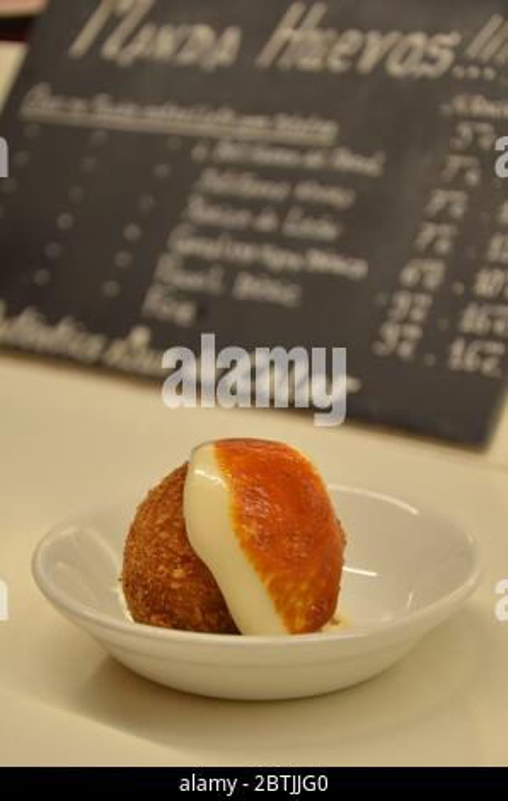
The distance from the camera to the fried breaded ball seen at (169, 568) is 0.510 metres.
